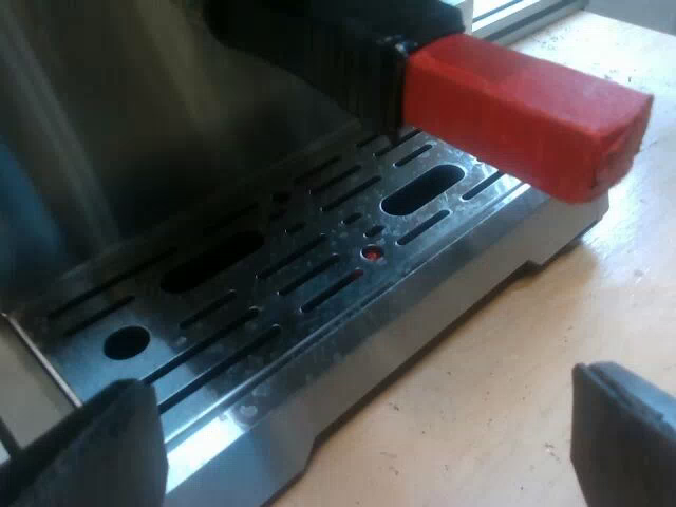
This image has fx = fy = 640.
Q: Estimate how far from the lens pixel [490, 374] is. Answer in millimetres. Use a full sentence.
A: From the lens, pixel [490, 374] is about 316 mm away.
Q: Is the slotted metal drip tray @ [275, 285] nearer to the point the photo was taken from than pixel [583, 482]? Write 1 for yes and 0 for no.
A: 0
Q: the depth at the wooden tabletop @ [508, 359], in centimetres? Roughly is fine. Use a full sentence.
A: The camera is separated from the wooden tabletop @ [508, 359] by 32 cm.
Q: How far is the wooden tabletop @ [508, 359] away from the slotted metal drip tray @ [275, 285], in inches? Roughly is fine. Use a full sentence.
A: The actual distance between the wooden tabletop @ [508, 359] and the slotted metal drip tray @ [275, 285] is close to 5 in.
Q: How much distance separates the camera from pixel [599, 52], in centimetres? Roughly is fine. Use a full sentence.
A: Pixel [599, 52] is at a depth of 58 cm.
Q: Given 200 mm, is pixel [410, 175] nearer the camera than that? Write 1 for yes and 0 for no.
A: 0
